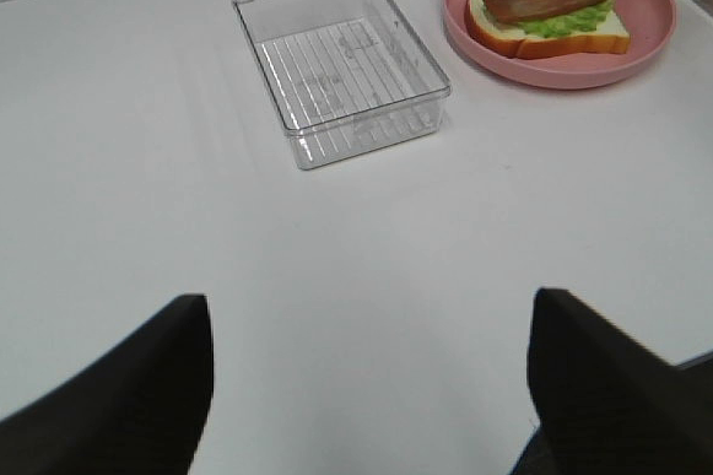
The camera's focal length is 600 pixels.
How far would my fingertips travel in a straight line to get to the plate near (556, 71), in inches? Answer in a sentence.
Measured from the fingertips, the plate near (556, 71) is 16.9 inches away.
